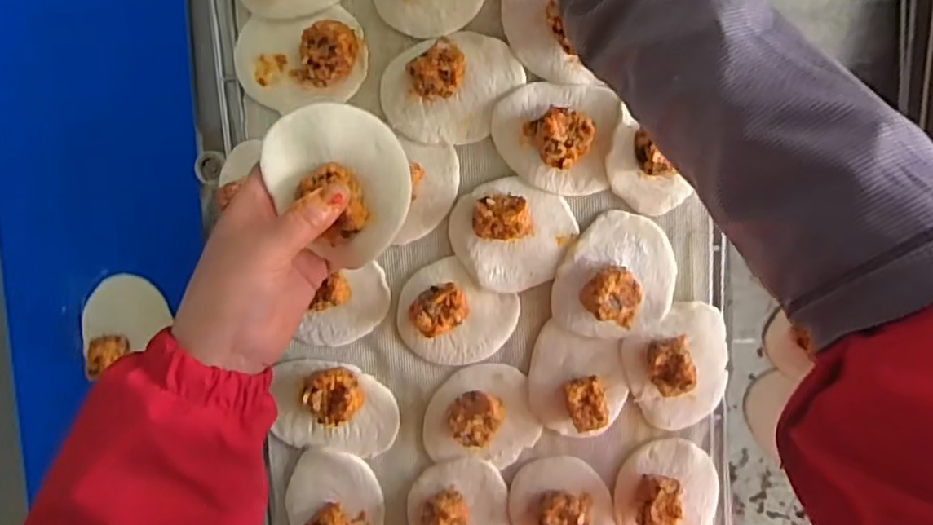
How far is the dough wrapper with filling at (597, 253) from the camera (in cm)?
49.4
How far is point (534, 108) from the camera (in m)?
0.468
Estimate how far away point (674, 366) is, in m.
0.486
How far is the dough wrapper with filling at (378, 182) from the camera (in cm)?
36.7
